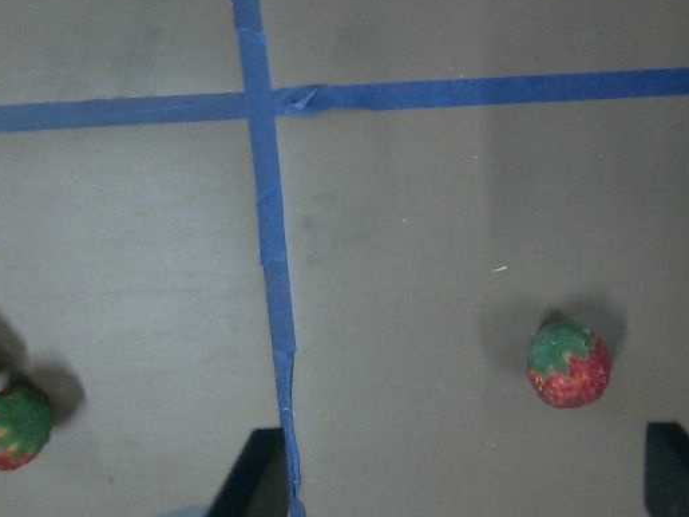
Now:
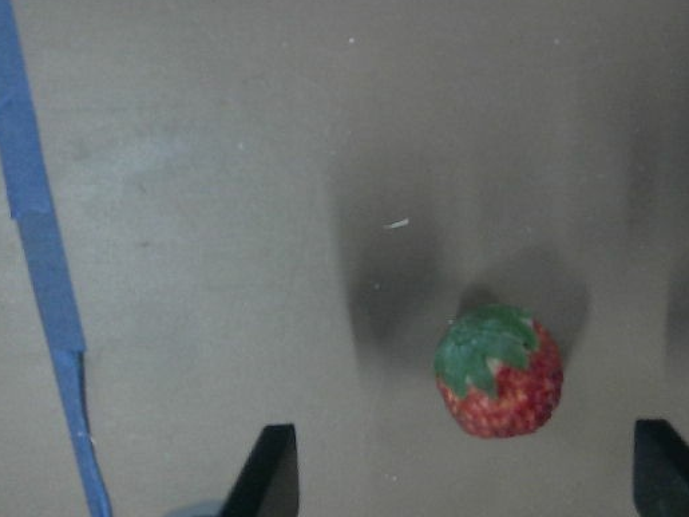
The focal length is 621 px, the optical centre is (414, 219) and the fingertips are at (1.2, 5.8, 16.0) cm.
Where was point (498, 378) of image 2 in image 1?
[570, 364]
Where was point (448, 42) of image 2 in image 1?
[533, 157]
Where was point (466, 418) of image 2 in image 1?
[548, 392]
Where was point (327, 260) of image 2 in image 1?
[454, 292]
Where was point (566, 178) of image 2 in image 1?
[609, 238]
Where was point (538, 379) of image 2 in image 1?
[595, 366]
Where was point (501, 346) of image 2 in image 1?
[570, 345]
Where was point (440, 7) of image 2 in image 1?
[529, 137]
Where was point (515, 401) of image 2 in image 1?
[581, 380]
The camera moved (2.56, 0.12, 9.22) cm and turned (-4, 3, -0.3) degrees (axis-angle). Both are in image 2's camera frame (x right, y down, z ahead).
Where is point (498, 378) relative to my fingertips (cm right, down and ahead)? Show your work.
In image 1: (570, 364)
Lens distortion: small
With the camera's turn undone = (570, 364) rotated by (4, -3, 0.3) degrees = (533, 318)
Disparity in y = 318 - 378 = -60 px
Pixels from centre = 318 - 219 = 99 px
Depth = (focal length * move down - pixels from centre * move ahead) / disparity = (621 * 0.12 - 99 * 9.22) / (-60) = (74.52 - 912.78) / (-60) = -838.26 / (-60) = 14.0 cm
Right of the camera = (x - centre x) * depth / focal length = (498 - 414) * 14.0 / 621 = 1.9 cm
Down from the camera = (y - centre y) * depth / focal length = (378 - 219) * 14.0 / 621 = 3.6 cm
Offset = (right, down, depth) - fingertips = (1.9, 3.6, 14.0) - (1.2, 5.8, 16.0) = (0.7, -2.2, -2.0) cm
Would the fingertips close on that exact spot? no
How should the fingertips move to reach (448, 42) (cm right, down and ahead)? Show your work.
In image 1: (533, 157)
Lens distortion: small
With the camera's turn undone = (533, 157) rotated by (4, -3, 0.3) degrees = (501, 114)
Disparity in y = 114 - 42 = 72 px
Pixels from centre = 114 - 219 = -105 px
Depth = (focal length * move down - pixels from centre * move ahead) / disparity = (621 * 0.12 - (-105) * 9.22) / 72 = (74.52 - (-968.1)) / 72 = 1042.62 / 72 = 14.5 cm
Right of the camera = (x - centre x) * depth / focal length = (448 - 414) * 14.5 / 621 = 0.8 cm
Down from the camera = (y - centre y) * depth / focal length = (42 - 219) * 14.5 / 621 = -4.1 cm
Offset = (right, down, depth) - fingertips = (0.8, -4.1, 14.5) - (1.2, 5.8, 16.0) = (-0.4, -9.9, -1.5) cm
Would the fingertips close on that exact spot? no
